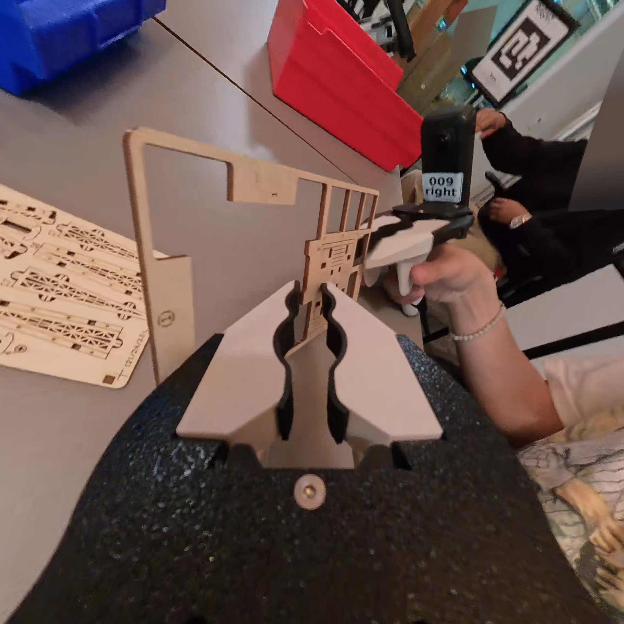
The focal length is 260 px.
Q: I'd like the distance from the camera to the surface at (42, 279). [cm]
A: From where the picture was taken, the surface at (42, 279) is about 13.7 centimeters away.
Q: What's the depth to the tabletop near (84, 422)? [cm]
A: From where the picture was taken, the tabletop near (84, 422) is about 12.5 centimeters away.
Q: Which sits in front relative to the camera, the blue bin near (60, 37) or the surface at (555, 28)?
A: Looking at the blue bin near (60, 37) and the surface at (555, 28), the camera sits closer to the blue bin near (60, 37).
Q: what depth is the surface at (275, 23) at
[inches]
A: Looking through the camera, the surface at (275, 23) is about 16.6 inches away.
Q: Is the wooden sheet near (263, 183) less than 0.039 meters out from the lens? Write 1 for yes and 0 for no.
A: 0
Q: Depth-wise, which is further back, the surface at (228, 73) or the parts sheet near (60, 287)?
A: Given the surface at (228, 73) and the parts sheet near (60, 287), the farther one from the lens is the surface at (228, 73).
